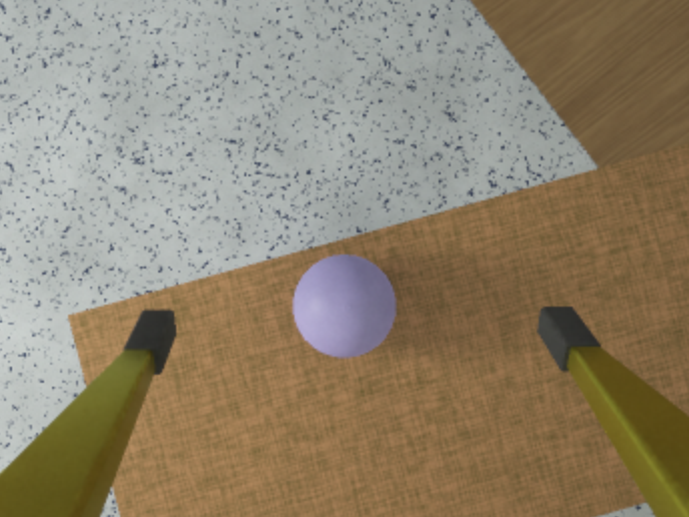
Input: how far away is the ball seen at column 345, row 305 from the camera in this shot
In meters, please. Tell me briefly.
Output: It's roughly 0.339 m from the lens.
Input: how far away is the point at column 193, row 349 from the camera in this shot
In meters, please. Tell me briefly.
Output: It's roughly 0.392 m from the lens.
Input: how far away is the point at column 401, row 41 from the camera in this shot
In meters, please. Tell me briefly.
Output: It's roughly 0.409 m from the lens.
